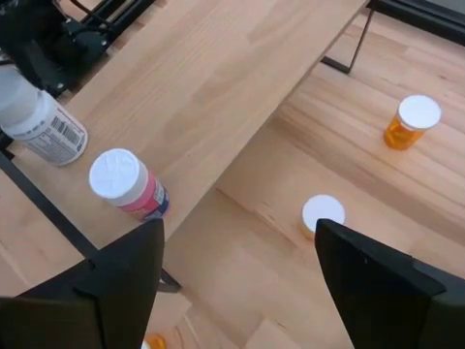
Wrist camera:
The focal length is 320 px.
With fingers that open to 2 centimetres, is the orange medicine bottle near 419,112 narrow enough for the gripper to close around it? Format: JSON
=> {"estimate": false}
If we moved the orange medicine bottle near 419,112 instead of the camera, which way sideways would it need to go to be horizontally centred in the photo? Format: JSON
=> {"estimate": "left"}
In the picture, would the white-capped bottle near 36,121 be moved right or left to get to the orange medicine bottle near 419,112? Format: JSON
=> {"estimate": "right"}
